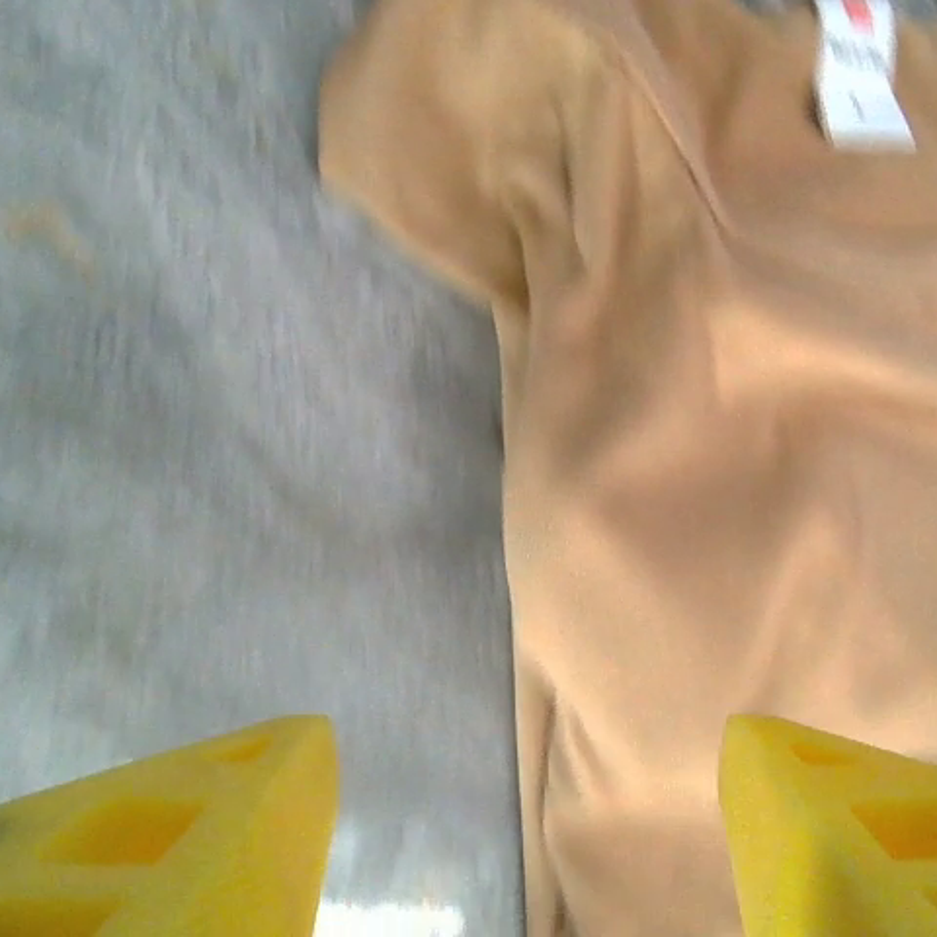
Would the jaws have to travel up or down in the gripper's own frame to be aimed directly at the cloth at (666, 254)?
up
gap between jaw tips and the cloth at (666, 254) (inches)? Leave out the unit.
3.7
